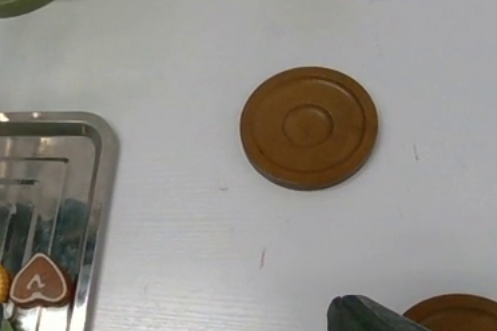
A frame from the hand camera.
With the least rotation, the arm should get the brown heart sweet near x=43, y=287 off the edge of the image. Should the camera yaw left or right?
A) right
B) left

A

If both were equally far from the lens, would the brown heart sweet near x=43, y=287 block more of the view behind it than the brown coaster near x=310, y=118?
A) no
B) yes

A

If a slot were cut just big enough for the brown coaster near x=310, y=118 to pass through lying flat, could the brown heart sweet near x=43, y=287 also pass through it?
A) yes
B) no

A

